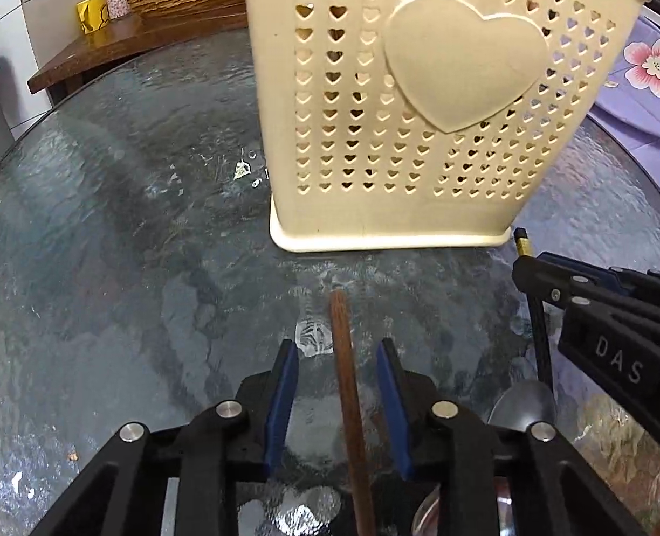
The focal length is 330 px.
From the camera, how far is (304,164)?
119 mm

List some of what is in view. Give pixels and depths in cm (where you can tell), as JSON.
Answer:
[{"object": "brown wooden stick", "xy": [348, 412], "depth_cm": 12.0}, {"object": "cream utensil holder", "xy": [421, 89], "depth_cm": 9.0}, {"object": "metal spoon bowl", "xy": [524, 403]}, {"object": "round textured-glass bench", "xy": [98, 277]}]

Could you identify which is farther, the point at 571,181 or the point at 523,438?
the point at 571,181

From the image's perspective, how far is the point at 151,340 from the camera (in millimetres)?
132

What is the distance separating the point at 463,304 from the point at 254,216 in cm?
11.7

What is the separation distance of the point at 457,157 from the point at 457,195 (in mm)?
23

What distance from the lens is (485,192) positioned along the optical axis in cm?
13.6

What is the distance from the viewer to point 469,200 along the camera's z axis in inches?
5.52

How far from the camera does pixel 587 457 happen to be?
102 millimetres

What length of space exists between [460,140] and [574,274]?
0.08 m

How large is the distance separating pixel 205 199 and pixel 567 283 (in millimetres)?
191

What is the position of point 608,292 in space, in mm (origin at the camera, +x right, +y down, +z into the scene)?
(101, 10, 88)

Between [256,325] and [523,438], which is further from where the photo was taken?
[256,325]

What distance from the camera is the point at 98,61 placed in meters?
0.43

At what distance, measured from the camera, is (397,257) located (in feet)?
0.54

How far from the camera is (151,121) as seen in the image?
233 mm

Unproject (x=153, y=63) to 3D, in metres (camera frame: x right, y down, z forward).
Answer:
(-0.224, -0.256, 0.314)

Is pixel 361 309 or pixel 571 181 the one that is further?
pixel 571 181
